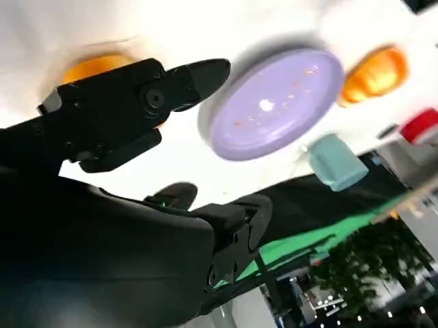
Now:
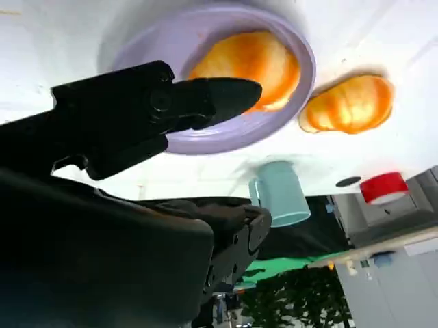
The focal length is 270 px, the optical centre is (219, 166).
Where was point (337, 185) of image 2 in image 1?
[377, 138]
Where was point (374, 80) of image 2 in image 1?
[387, 54]
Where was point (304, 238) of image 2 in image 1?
[362, 194]
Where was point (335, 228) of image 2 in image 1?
[387, 177]
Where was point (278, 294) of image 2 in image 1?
[350, 260]
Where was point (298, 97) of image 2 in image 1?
[333, 87]
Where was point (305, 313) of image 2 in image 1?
[383, 271]
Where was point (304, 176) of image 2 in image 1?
[349, 141]
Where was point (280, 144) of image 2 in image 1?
[325, 123]
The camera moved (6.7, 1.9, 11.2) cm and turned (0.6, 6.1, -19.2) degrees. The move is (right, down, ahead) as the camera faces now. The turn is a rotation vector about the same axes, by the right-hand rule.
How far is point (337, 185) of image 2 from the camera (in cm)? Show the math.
Match in image 1: (377, 138)
Lens distortion: small
With the camera's turn undone = (377, 138) rotated by (-0.6, -6.1, 19.2) degrees = (341, 188)
Parallax in x = 341 - 337 = 4 px, too small to triangulate
Estimated depth ≈ 64.4 cm
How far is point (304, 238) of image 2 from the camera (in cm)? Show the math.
Match in image 1: (362, 194)
Lens distortion: small
With the camera's turn undone = (362, 194) rotated by (-0.6, -6.1, 19.2) degrees = (311, 234)
Parallax in x = 311 - 304 = 7 px, too small to triangulate
Estimated depth ≈ 94.0 cm
